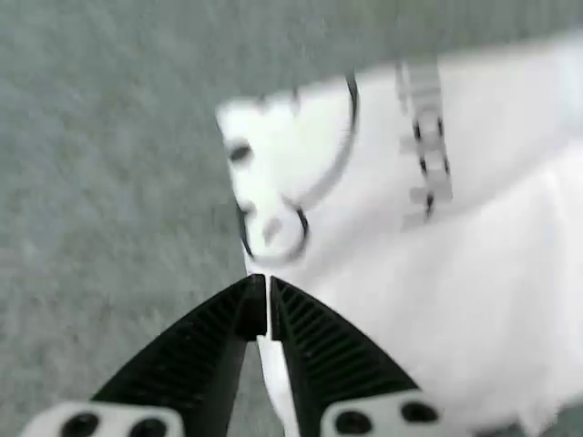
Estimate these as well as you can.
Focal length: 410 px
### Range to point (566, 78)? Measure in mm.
203 millimetres.

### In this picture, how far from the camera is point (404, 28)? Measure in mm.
201 millimetres.

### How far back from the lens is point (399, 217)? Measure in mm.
186 millimetres.

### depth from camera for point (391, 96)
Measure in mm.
193 millimetres.

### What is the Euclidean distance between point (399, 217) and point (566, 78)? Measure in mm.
111 millimetres.

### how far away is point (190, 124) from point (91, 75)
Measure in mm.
50 millimetres.

